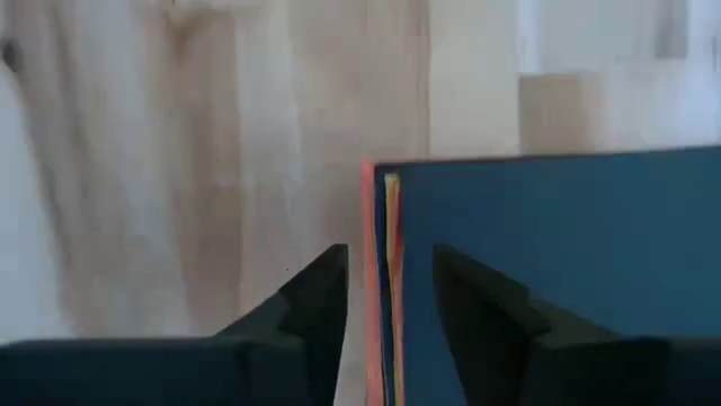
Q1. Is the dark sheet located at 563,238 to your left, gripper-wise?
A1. no

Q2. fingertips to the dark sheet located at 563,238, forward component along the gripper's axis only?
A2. 1.6 in

